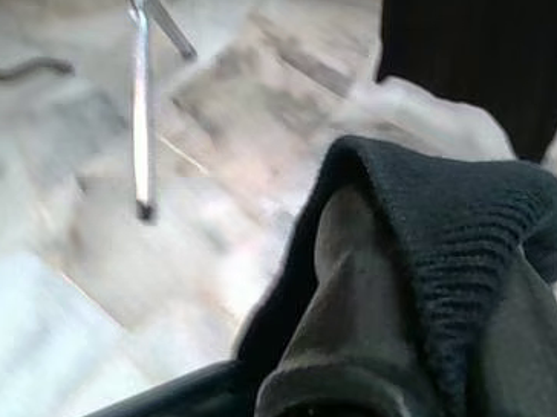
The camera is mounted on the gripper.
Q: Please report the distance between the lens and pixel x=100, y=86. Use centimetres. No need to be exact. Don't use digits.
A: One hundred twenty-seven centimetres
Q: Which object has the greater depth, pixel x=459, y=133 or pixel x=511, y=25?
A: Pixel x=459, y=133
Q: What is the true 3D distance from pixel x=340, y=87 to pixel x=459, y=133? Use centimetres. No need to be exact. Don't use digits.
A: Twenty-six centimetres
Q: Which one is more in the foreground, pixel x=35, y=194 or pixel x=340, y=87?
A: Pixel x=35, y=194
